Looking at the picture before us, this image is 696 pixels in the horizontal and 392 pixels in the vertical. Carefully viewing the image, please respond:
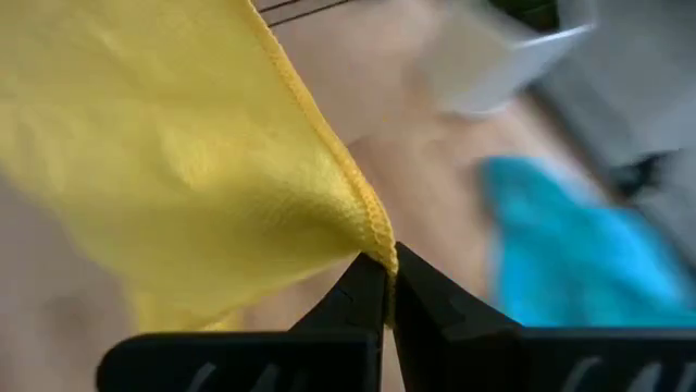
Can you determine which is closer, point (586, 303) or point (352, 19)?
point (586, 303)

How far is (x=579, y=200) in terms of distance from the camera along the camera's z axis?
42.3 centimetres

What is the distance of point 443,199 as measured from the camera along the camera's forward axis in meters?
0.405

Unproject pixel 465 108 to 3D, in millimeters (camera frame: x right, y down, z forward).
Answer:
(139, -110, 435)

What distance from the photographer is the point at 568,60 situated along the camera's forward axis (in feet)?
1.667

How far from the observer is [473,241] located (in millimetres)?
394

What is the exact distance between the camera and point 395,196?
0.394 m

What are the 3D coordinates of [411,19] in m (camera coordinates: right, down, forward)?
(0.081, -0.250, 0.492)

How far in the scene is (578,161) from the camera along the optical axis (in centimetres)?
46.2

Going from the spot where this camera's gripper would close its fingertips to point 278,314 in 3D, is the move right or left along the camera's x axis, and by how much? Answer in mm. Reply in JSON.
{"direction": "left", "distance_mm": 81}

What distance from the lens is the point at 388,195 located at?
39.3 centimetres

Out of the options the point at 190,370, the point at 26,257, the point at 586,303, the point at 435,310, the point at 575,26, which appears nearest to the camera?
the point at 190,370

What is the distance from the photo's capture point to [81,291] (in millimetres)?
303

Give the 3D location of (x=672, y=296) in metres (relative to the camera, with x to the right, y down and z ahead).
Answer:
(0.349, 0.109, 0.382)

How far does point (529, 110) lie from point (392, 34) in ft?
0.700

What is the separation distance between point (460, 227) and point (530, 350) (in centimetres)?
37.8

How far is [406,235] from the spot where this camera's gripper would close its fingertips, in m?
0.277

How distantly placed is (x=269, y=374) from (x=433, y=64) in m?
0.439

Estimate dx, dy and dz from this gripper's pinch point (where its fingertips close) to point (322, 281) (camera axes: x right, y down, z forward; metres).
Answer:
(-0.042, 0.064, 0.237)

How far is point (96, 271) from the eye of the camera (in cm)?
31.0

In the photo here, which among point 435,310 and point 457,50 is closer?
point 435,310

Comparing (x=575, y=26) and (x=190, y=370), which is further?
(x=575, y=26)

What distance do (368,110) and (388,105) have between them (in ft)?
0.095

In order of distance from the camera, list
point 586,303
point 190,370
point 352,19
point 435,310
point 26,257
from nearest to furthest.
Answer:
1. point 190,370
2. point 435,310
3. point 26,257
4. point 586,303
5. point 352,19

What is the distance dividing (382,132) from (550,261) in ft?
0.801

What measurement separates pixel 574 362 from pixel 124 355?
0.045m

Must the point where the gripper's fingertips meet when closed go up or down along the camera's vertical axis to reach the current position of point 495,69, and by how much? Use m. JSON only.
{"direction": "up", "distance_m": 0.150}
